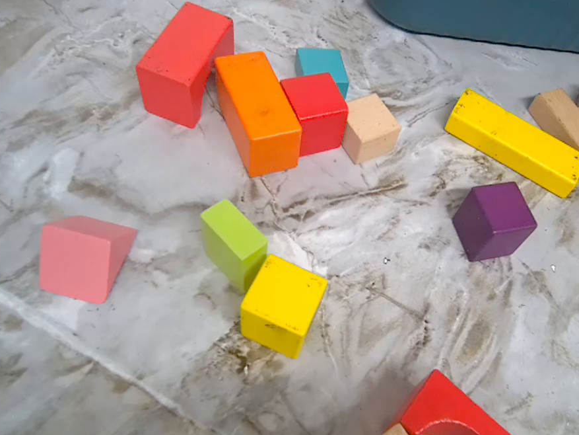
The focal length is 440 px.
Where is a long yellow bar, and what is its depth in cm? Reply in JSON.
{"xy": [485, 125], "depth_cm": 28.4}
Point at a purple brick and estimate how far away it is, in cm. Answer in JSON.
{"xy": [494, 221], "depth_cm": 23.0}
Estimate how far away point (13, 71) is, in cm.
24.7
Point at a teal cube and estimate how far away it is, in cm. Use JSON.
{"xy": [309, 59], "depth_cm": 28.0}
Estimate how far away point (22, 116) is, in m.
0.235
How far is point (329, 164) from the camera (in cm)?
26.3
